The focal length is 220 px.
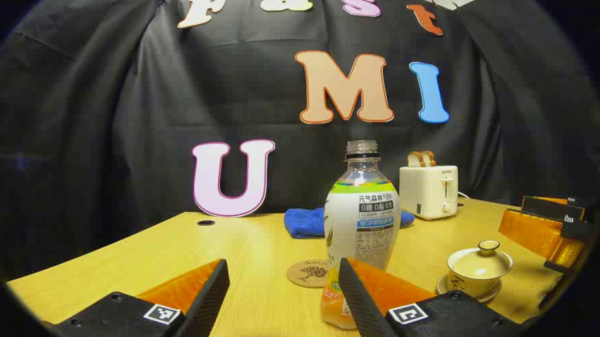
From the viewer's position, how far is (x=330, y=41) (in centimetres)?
71.8

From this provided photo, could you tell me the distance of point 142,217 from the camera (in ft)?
2.116

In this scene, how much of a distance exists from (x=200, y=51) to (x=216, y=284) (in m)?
0.902

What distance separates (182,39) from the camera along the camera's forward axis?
66.4cm

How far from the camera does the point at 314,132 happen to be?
0.720 meters

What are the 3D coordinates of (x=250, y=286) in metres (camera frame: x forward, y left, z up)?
(0.262, 0.069, -0.192)

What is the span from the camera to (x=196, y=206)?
68.4 cm

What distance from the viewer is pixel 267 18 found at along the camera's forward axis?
69.8cm

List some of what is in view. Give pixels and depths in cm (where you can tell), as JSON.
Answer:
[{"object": "round cork coaster", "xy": [308, 273], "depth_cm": 29.9}, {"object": "cream teacup", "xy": [480, 266]}]

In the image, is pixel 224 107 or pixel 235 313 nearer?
pixel 235 313

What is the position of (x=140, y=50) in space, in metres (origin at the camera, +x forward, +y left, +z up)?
(0.620, 0.691, 0.595)

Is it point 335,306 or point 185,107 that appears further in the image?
point 185,107

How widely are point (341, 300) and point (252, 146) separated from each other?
0.615m

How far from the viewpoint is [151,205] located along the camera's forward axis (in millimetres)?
650

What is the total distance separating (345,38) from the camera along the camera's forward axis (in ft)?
2.366

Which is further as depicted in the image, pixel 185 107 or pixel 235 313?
pixel 185 107

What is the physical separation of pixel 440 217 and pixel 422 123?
17.87 inches

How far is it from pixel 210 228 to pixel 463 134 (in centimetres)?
103.0
